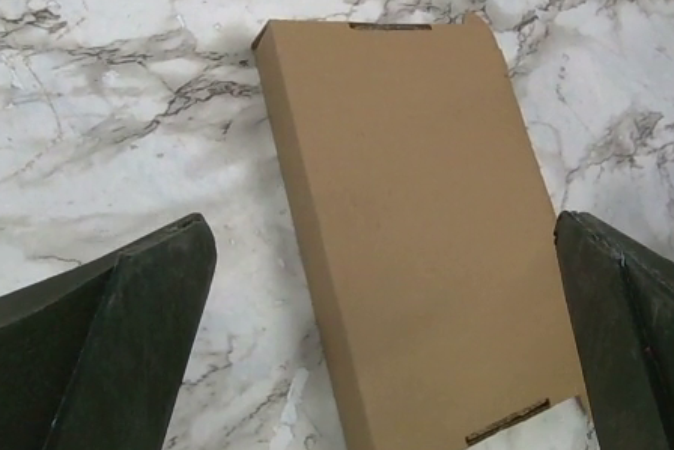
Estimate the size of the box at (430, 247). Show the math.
Actual span ≈ 19.6 cm
Edges: (378, 26), (476, 442)
Span in pixels = √((476 - 378)² + (442 - 26)²) = 427 px
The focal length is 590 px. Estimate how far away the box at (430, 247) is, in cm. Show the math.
Distance = focal length × actual span / span in pixels = 590 × 19.6 / 427 = 27.1 cm
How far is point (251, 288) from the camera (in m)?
0.252
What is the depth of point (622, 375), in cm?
10.7
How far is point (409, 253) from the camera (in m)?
0.260
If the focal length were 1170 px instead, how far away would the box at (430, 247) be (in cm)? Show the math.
Distance = focal length × actual span / span in pixels = 1170 × 19.6 / 427 = 53.7 cm
